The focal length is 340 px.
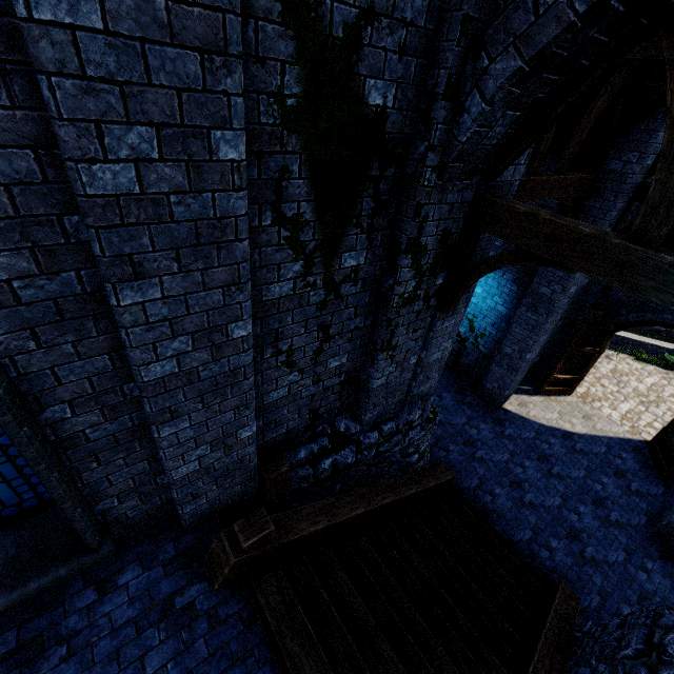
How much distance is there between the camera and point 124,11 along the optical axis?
1.64m

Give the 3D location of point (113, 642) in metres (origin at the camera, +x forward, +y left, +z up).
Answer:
(3.45, 2.29, -3.13)

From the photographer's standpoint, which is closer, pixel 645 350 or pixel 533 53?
pixel 533 53

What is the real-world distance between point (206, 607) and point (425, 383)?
15.1 feet

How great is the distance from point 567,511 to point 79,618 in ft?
32.5

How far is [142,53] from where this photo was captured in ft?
5.74

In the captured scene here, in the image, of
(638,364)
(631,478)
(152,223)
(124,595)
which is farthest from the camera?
(638,364)

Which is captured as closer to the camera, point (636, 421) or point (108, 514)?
point (108, 514)

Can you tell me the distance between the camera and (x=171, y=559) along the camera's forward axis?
4090 mm

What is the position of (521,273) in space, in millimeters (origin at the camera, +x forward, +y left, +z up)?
(9406, -5159, 1778)

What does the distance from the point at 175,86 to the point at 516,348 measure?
10.2 metres

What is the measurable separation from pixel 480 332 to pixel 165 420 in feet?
33.0

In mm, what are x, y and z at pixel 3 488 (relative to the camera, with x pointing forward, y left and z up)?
(3373, 3336, -1513)

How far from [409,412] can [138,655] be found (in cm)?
482

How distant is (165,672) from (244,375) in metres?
3.02

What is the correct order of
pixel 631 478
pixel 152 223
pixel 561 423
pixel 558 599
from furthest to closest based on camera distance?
pixel 561 423
pixel 631 478
pixel 558 599
pixel 152 223

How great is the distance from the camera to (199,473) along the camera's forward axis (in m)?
3.88

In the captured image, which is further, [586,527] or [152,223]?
[586,527]

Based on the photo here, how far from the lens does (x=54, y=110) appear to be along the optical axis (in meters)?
1.69

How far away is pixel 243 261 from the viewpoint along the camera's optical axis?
108 inches

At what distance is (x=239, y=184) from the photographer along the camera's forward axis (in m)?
2.39

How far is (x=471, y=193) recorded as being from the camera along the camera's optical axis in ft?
13.1

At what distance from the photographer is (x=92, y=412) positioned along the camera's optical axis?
300cm
